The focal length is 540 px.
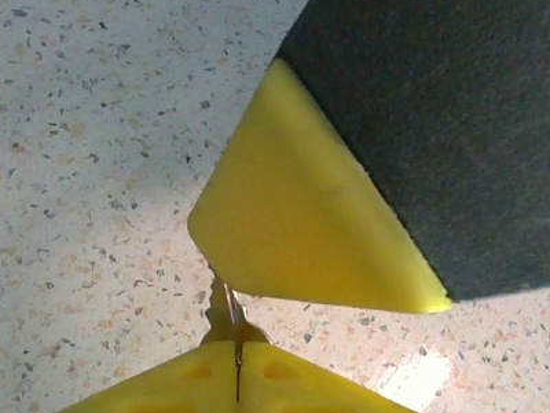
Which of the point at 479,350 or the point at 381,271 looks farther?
the point at 479,350

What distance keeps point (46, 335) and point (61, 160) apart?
0.185 feet

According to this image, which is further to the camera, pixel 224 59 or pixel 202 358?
pixel 224 59

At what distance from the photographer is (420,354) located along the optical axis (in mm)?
200

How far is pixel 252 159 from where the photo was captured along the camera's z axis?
0.069 m

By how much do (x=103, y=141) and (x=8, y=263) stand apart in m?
0.051

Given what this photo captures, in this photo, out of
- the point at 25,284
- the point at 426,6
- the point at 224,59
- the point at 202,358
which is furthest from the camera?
the point at 224,59

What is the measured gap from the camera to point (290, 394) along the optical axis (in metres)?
0.075

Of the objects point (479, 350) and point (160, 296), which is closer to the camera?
point (160, 296)

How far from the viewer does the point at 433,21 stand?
50mm

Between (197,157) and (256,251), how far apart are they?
0.116 metres

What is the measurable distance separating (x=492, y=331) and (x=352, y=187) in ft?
0.585

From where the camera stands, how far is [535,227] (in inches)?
2.17

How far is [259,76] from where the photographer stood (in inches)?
8.26

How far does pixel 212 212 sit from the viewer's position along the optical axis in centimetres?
8.4

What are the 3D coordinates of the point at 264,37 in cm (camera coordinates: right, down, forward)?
(-0.4, -6.9, 21.6)

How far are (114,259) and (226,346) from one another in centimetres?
9.4

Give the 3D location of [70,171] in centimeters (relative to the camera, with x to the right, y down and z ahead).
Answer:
(-6.8, -1.2, 17.3)

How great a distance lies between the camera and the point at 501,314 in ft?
0.713

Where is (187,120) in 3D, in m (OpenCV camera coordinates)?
(-0.032, -0.032, 0.194)

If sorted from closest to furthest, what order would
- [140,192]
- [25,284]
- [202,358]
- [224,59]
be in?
1. [202,358]
2. [25,284]
3. [140,192]
4. [224,59]

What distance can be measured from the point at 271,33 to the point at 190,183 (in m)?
0.076

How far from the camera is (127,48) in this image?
193 millimetres
